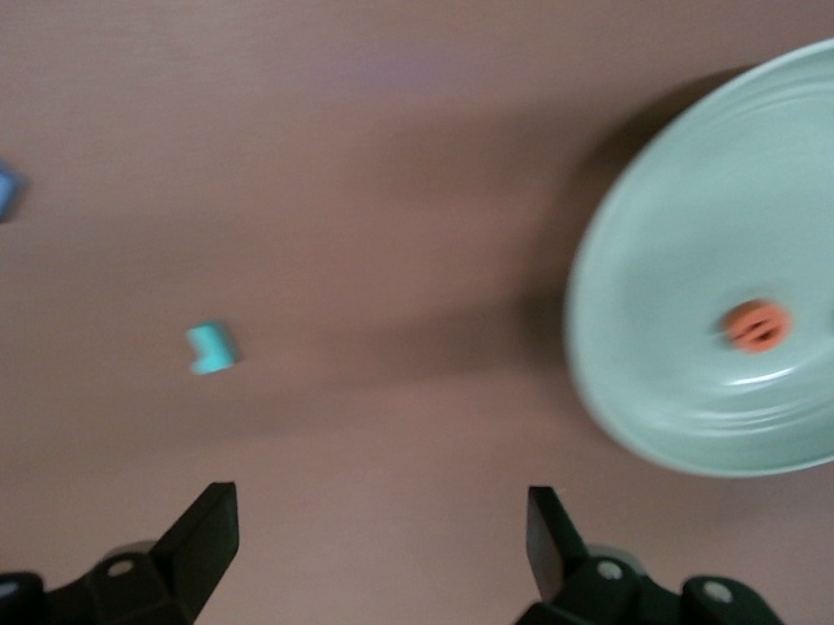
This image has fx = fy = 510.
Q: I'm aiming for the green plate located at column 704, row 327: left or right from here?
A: right
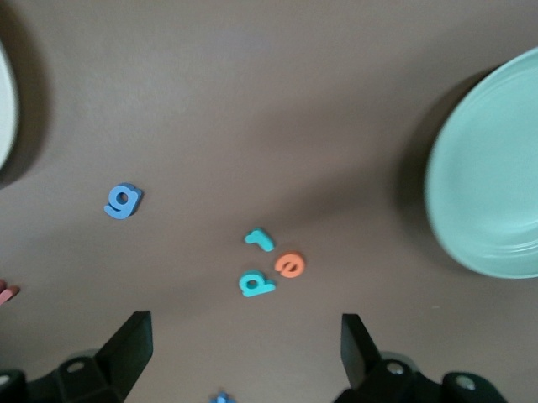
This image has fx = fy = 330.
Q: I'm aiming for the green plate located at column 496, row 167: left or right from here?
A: right
